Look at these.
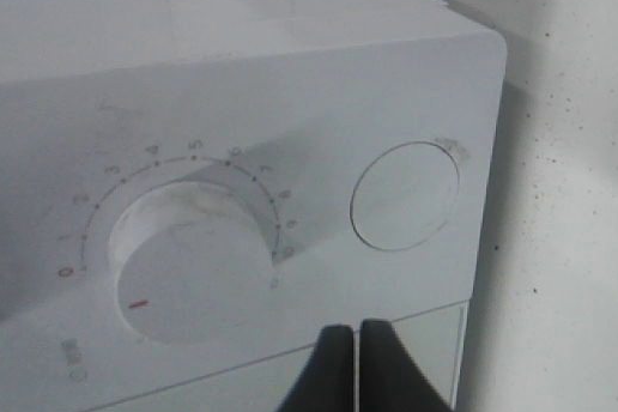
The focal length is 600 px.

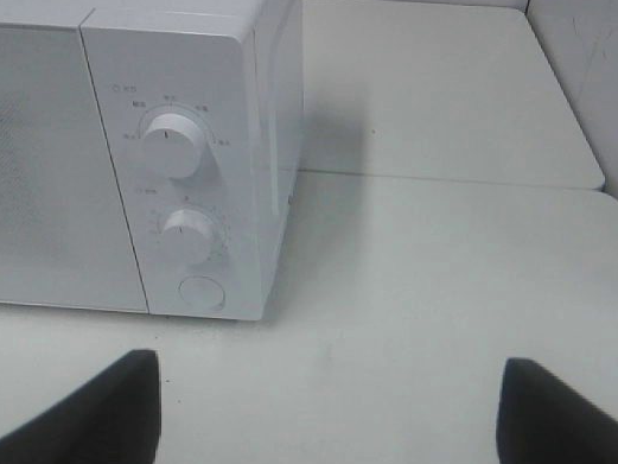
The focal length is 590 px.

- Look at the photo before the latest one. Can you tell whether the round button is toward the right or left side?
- right
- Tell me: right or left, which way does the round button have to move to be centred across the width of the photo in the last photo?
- right
